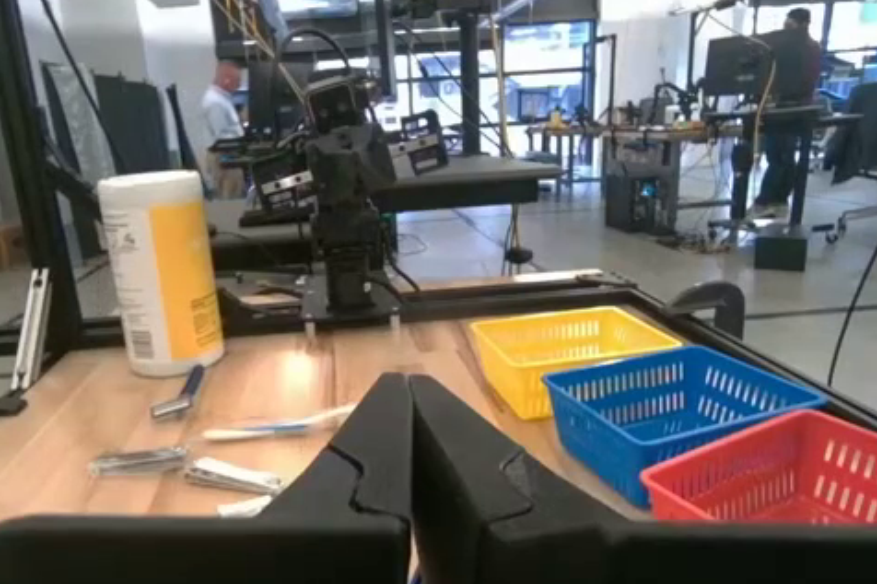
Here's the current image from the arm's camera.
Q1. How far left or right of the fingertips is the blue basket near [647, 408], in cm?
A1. 22.6 right

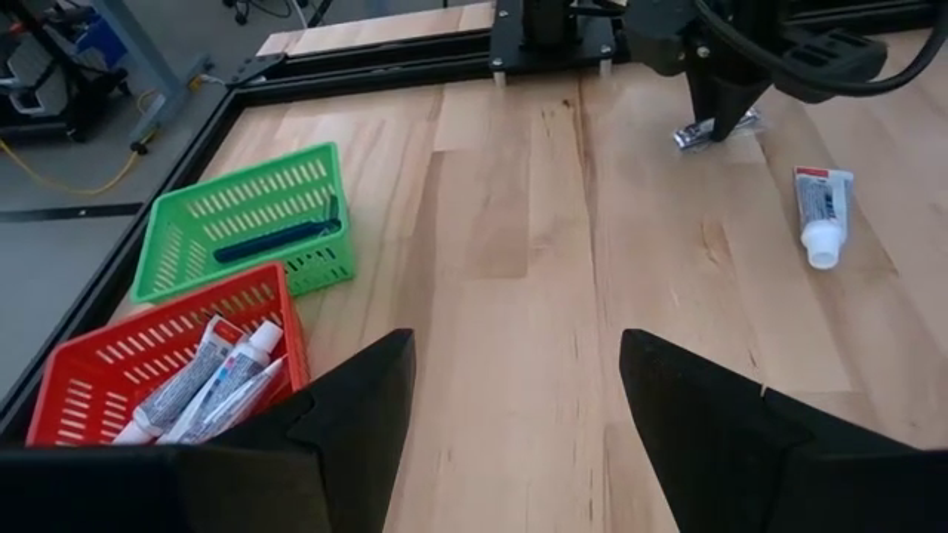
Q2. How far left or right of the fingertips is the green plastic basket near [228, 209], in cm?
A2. 22.1 left

